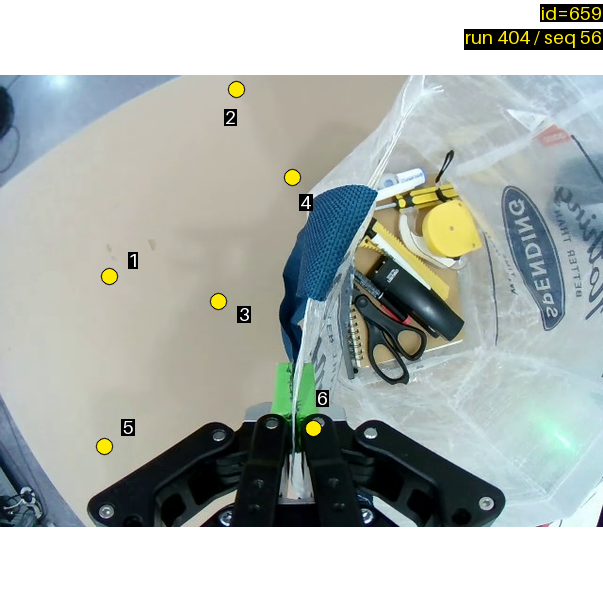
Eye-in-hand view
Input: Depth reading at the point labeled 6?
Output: 104 mm
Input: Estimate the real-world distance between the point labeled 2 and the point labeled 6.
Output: 402 mm
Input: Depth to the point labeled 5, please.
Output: 380 mm
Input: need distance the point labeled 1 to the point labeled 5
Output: 224 mm
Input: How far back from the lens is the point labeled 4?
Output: 373 mm
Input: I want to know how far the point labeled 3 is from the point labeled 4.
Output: 166 mm
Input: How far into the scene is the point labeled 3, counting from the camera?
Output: 380 mm
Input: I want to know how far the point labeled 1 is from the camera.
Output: 362 mm
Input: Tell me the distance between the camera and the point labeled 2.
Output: 354 mm
